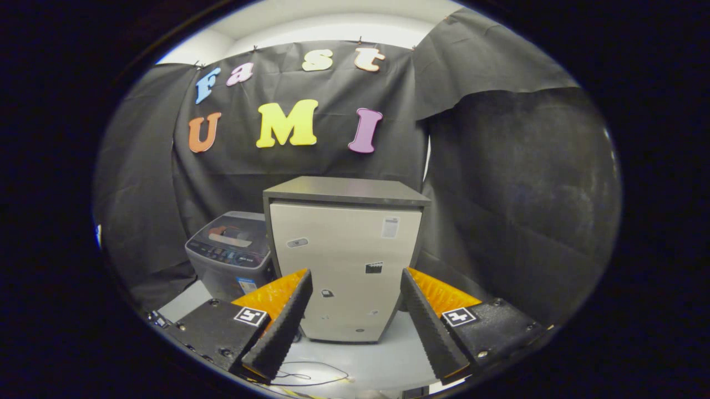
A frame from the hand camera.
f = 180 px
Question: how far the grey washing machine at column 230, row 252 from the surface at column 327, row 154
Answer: 0.733 m

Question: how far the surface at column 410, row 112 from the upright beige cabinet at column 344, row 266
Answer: 0.922 m

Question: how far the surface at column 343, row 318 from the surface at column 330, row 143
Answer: 0.939 m

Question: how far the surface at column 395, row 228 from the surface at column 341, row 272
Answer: 0.197 m

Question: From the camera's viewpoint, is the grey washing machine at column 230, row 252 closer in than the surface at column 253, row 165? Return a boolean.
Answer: True

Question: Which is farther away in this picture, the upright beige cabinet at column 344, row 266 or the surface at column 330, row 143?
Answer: The surface at column 330, row 143

